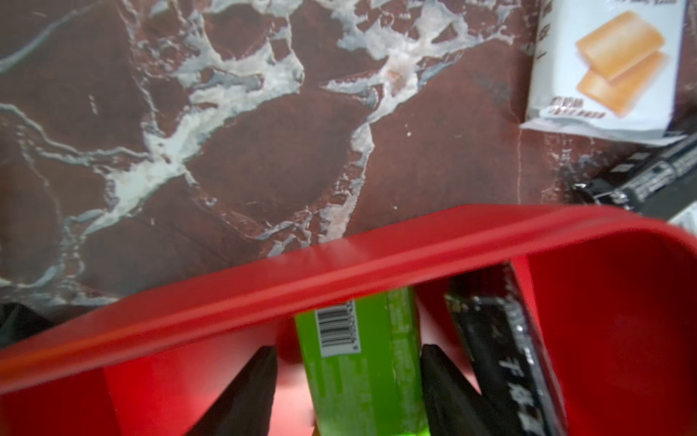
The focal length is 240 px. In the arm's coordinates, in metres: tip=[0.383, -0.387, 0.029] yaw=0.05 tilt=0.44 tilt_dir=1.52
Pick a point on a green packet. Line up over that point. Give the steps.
Green packet: pixel (359, 336)
Going straight down, the gripper lands at: (347, 355)
Offset right in the image ≈ 0.004 m
Offset up in the image ≈ 0.013 m
Image right, in the arm's axes = (cos(yaw), sin(yaw)) = (cos(0.05), sin(0.05)) = (0.999, 0.050)
Image up, in the arm's axes = (-sin(yaw), cos(yaw)) = (-0.050, 0.999)
Move = offset right * image right + offset up * image up = 0.004 * (0.999, 0.050) + 0.013 * (-0.050, 0.999) = (0.003, 0.013) m
Goal = tip + move = (0.383, -0.387) + (0.003, 0.013) = (0.386, -0.374) m
Length of the move = sqrt(0.003^2 + 0.013^2) = 0.013 m
Lined up before moving (within 0.02 m)? 0.013 < 0.02, so yes
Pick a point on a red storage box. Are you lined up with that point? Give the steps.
Red storage box: pixel (618, 261)
Going straight down, the gripper lands at: (347, 355)
Offset right in the image ≈ 0.067 m
Offset up in the image ≈ 0.041 m
Image right, in the arm's axes = (cos(yaw), sin(yaw)) = (cos(0.05), sin(0.05)) = (0.999, 0.050)
Image up, in the arm's axes = (-sin(yaw), cos(yaw)) = (-0.050, 0.999)
Move = offset right * image right + offset up * image up = 0.067 * (0.999, 0.050) + 0.041 * (-0.050, 0.999) = (0.065, 0.044) m
Goal = tip + move = (0.383, -0.387) + (0.065, 0.044) = (0.448, -0.343) m
Length of the move = sqrt(0.065^2 + 0.044^2) = 0.078 m
Lined up (within 0.02 m)? 0.078 >= 0.02, so no
